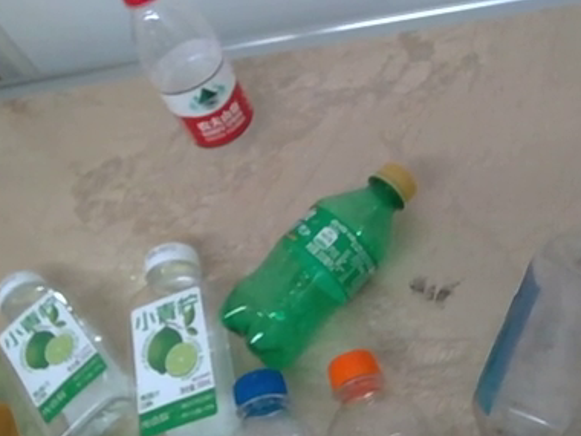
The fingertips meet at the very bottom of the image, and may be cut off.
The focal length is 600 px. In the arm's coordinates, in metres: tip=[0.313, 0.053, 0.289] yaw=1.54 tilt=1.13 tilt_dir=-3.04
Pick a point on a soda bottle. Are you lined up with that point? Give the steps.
Soda bottle: at (552, 354)
Going straight down, the gripper lands: below the image
Error right in the image ≈ 0.061 m
Error up in the image ≈ 0.100 m
Image right, in the arm's axes = (cos(yaw), sin(yaw)) = (cos(1.54), sin(1.54)) = (0.031, 1.000)
Image up, in the arm's axes = (-sin(yaw), cos(yaw)) = (-1.000, 0.031)
Move = error right × image right + error up × image up = 0.061 × (0.031, 1.000) + 0.100 × (-1.000, 0.031) = (-0.098, 0.064) m
New position = tip + move = (0.313, 0.053) + (-0.098, 0.064) = (0.215, 0.117) m
Length of the move = √((-0.098)² + 0.064²) = 0.117 m
Lined up (within 0.02 m)? 0.117 ≥ 0.02, so no
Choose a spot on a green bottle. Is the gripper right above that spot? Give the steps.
Green bottle: at (324, 259)
Going straight down, the gripper lands: below the image
Error right in the image ≈ -0.059 m
Error up in the image ≈ 0.175 m
Image right, in the arm's axes = (cos(yaw), sin(yaw)) = (cos(1.54), sin(1.54)) = (0.031, 1.000)
Image up, in the arm's axes = (-sin(yaw), cos(yaw)) = (-1.000, 0.031)
Move = error right × image right + error up × image up = -0.059 × (0.031, 1.000) + 0.175 × (-1.000, 0.031) = (-0.177, -0.054) m
New position = tip + move = (0.313, 0.053) + (-0.177, -0.054) = (0.136, -0.001) m
Length of the move = √((-0.177)² + (-0.054)²) = 0.185 m
Lined up (within 0.02 m)? 0.185 ≥ 0.02, so no
